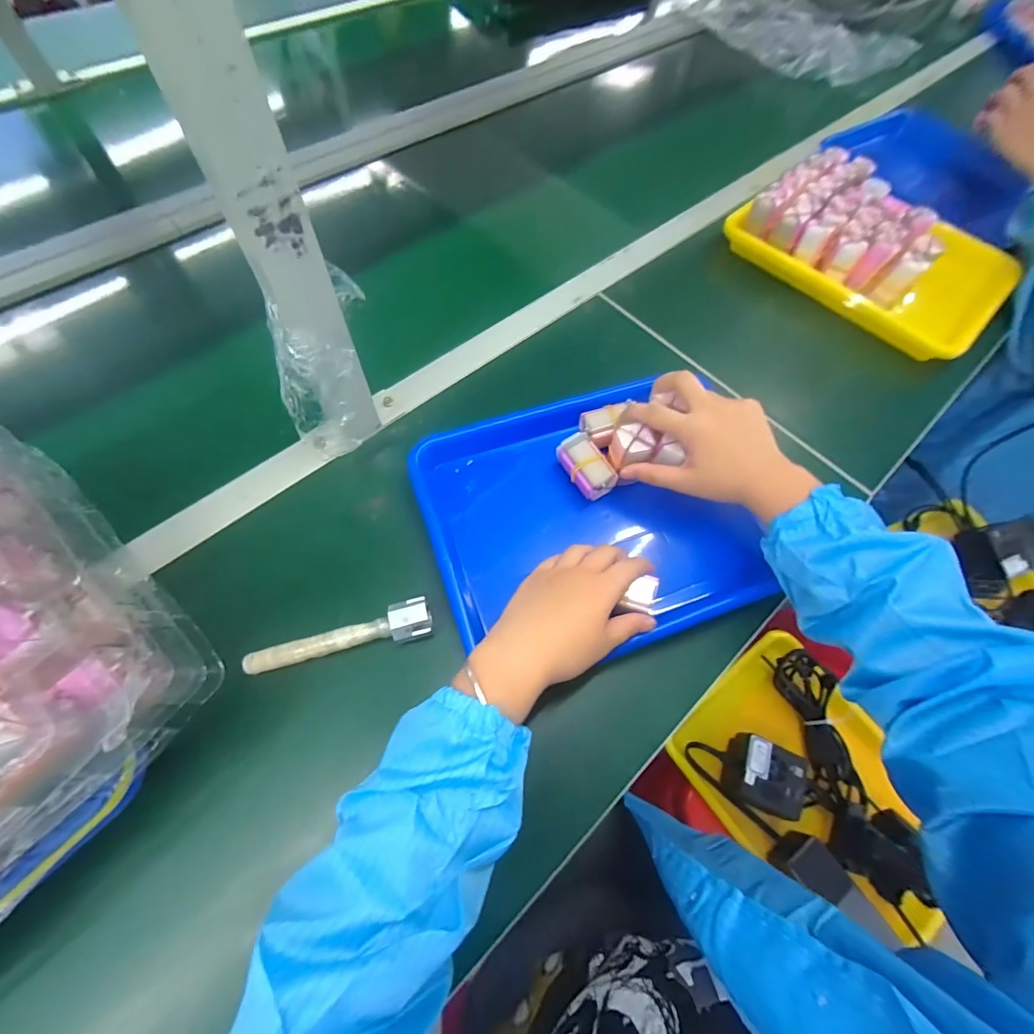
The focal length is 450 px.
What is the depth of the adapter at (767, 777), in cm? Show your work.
Edges: (722, 761), (812, 792)
Actual size ≈ 11.9 cm
Apparent size = √((812 − 722)² + (792 − 761)²) = 95 px
Depth = focal length × actual size / apparent size = 450 × 11.9 / 95 = 56.4 cm
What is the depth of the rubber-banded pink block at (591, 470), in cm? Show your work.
Edges: (567, 437), (605, 495)
Actual size ≈ 6.7 cm
Apparent size = √((605 − 567)² + (495 − 437)²) = 69 px
Depth = focal length × actual size / apparent size = 450 × 6.7 / 69 = 43.7 cm
